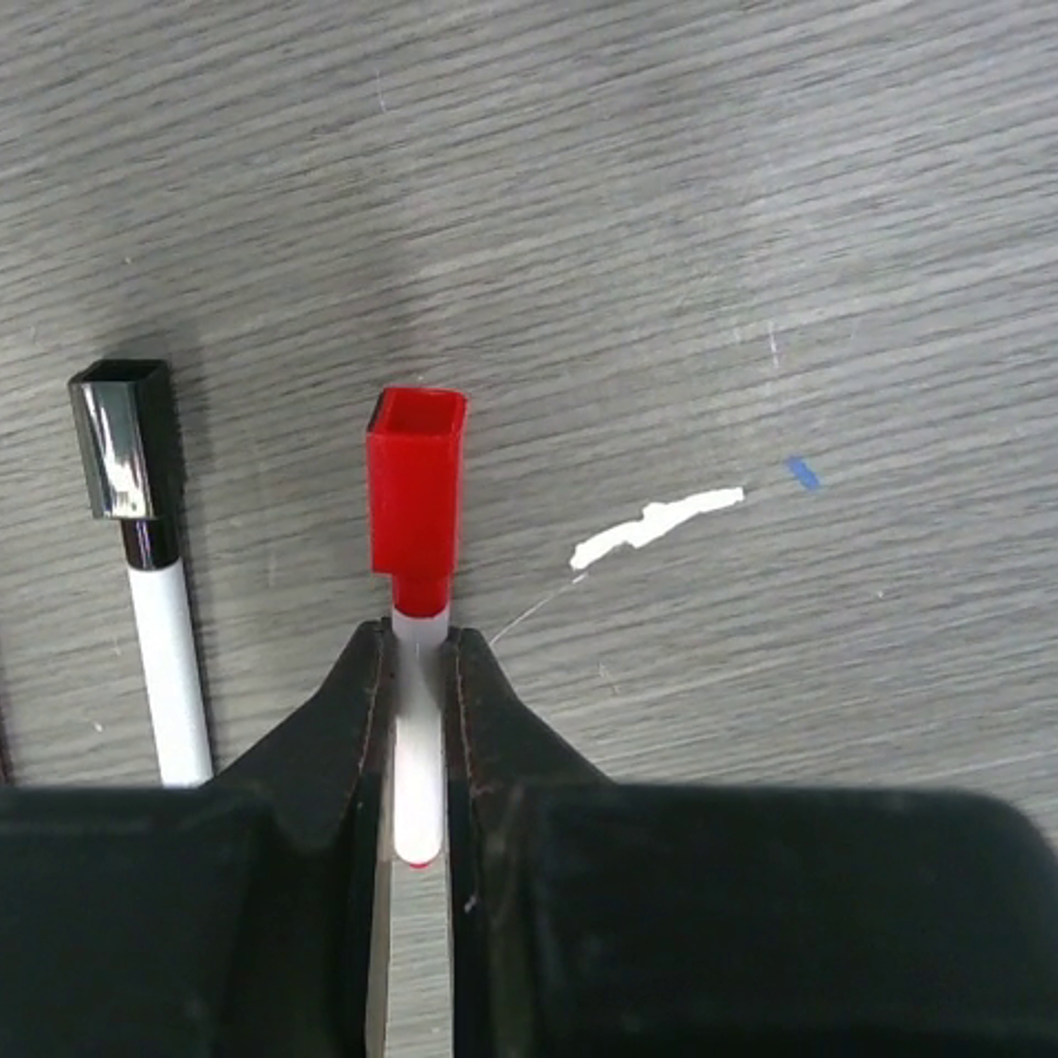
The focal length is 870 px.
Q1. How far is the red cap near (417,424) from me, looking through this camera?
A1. 11.6 cm

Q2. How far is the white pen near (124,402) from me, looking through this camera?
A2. 12.9 cm

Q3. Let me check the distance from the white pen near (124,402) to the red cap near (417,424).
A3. 4.6 cm

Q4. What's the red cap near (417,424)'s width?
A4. 1.2 cm

